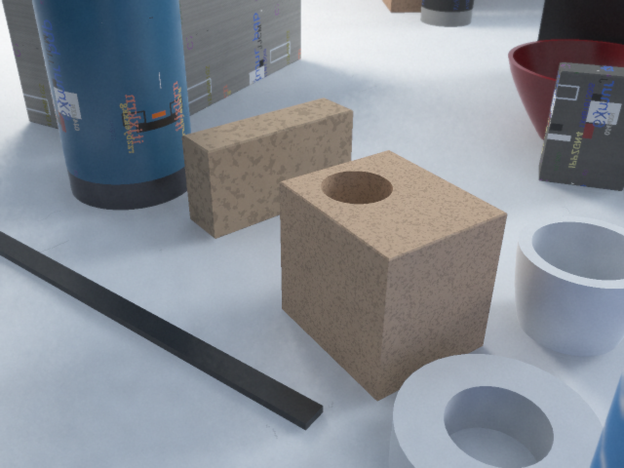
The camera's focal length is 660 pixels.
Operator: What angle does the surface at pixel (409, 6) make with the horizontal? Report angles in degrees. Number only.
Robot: 90
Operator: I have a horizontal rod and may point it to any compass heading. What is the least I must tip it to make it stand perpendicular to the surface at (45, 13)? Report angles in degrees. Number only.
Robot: 0
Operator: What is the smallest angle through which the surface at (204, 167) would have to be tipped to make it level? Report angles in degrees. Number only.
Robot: 90
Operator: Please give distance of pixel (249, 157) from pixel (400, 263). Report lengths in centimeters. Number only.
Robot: 13.1
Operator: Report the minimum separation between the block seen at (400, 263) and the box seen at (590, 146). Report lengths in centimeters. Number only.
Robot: 13.3
